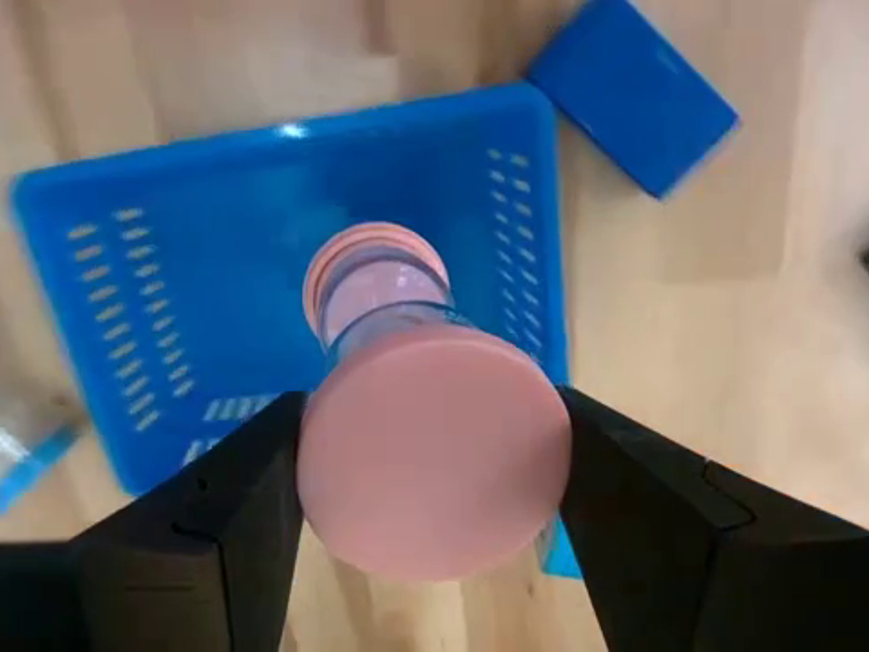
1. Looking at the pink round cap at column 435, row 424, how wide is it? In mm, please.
41 mm
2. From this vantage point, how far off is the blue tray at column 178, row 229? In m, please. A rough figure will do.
0.22 m
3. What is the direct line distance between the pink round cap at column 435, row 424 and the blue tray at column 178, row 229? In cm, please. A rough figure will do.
17 cm
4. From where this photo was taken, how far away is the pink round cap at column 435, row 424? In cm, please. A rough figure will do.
9 cm
